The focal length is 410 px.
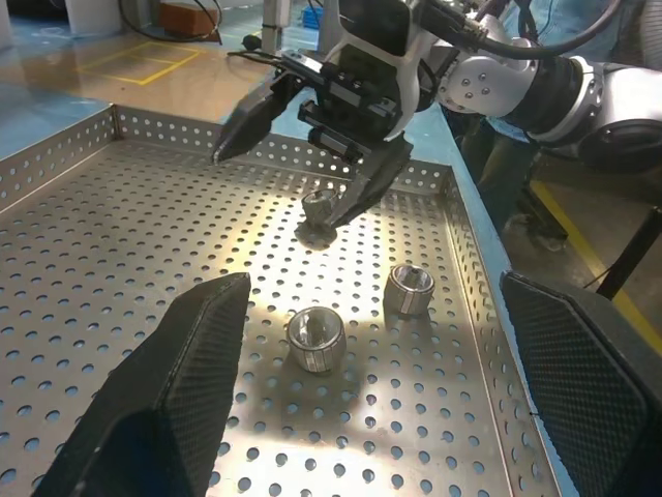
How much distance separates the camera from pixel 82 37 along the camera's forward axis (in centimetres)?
85.2

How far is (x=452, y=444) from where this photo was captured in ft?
0.712

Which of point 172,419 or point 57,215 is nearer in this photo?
point 172,419

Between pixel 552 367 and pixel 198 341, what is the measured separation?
0.223ft

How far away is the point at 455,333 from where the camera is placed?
0.286m

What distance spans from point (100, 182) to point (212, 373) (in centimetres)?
38.8

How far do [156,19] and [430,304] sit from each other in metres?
1.071

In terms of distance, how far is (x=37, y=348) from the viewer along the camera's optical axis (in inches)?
9.24

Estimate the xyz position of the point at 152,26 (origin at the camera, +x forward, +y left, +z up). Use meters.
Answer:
(1.008, 0.449, 0.576)

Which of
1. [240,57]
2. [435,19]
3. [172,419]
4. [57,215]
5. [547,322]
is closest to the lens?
[172,419]

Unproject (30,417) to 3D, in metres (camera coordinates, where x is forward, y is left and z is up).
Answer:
(0.202, 0.150, -0.082)

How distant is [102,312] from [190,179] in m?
0.195

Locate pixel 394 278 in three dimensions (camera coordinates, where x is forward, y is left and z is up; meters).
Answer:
(0.293, -0.046, -0.017)

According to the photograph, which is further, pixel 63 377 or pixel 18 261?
pixel 18 261

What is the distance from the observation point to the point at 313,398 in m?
0.230

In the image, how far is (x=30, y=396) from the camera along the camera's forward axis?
21.0 cm

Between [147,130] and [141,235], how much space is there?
0.199m

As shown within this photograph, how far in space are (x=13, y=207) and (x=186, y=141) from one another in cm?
19.0

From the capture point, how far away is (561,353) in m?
0.077

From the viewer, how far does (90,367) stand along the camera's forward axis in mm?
231

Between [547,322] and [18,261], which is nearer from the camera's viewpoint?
[547,322]

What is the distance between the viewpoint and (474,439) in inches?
8.81

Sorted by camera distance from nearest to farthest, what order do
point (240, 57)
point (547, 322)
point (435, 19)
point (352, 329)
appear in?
point (547, 322), point (435, 19), point (352, 329), point (240, 57)
